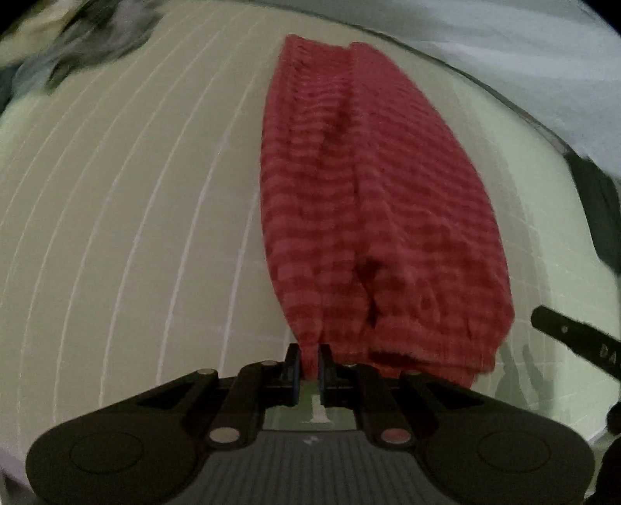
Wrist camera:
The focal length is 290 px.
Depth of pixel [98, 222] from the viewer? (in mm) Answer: 166 mm
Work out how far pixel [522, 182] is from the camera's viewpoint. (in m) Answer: 0.349 m
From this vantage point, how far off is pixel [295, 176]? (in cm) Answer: 18.9 cm
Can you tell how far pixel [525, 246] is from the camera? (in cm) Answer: 29.8 cm
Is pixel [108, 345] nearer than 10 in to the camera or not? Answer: Yep
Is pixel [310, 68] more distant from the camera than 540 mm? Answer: Nope
